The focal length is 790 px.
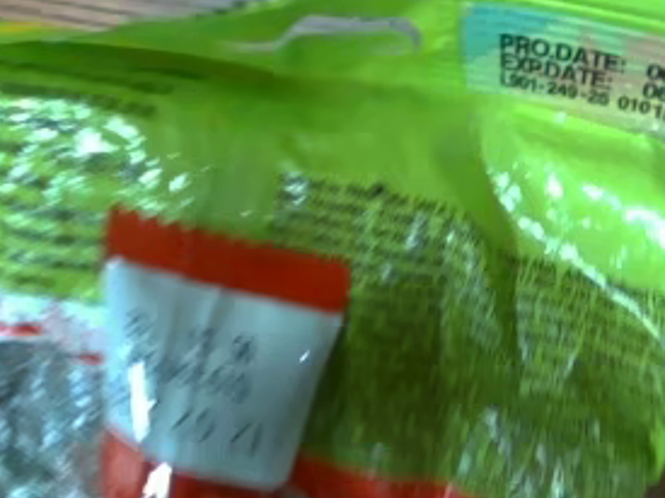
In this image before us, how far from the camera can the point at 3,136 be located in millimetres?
125

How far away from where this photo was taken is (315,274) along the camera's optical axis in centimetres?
10.6

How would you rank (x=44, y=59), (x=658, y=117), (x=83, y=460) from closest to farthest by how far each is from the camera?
(x=658, y=117), (x=44, y=59), (x=83, y=460)

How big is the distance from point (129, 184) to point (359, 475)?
5.3 centimetres

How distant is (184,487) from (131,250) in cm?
3.4

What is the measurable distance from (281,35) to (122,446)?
0.203 feet

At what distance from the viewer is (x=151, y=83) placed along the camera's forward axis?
0.382ft

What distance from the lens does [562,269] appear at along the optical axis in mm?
100

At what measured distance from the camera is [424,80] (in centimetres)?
10.7

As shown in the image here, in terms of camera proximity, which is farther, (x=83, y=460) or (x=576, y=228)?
(x=83, y=460)

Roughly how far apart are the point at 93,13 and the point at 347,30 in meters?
0.081

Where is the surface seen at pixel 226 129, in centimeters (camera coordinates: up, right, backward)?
(1.7, -1.5, -11.2)

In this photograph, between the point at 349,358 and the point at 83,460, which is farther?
the point at 83,460

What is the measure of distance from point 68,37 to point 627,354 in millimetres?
89

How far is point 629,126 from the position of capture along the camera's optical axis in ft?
0.314

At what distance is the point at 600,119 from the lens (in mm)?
98

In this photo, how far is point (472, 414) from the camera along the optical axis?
10.4 cm

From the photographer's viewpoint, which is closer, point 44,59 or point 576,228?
point 576,228

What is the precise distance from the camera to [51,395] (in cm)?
14.6

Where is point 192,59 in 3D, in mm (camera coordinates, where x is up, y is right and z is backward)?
(28, -21, -113)

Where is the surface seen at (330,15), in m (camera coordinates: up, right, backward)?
(0.030, -0.001, -0.102)

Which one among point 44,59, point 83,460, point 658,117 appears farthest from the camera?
point 83,460
